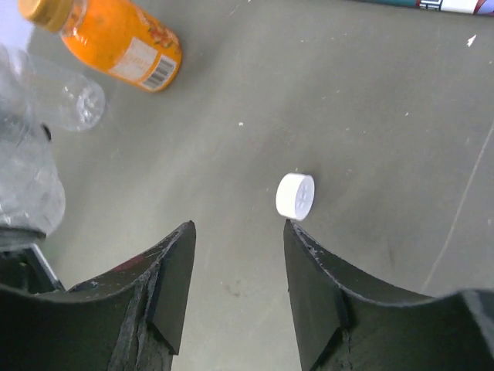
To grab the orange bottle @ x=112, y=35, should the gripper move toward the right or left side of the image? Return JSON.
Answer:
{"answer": "left"}
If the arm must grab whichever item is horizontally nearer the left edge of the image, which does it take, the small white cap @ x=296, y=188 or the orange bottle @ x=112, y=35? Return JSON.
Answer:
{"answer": "the orange bottle"}
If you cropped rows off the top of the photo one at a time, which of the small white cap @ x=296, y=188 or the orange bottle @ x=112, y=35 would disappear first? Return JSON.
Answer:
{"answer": "the orange bottle"}
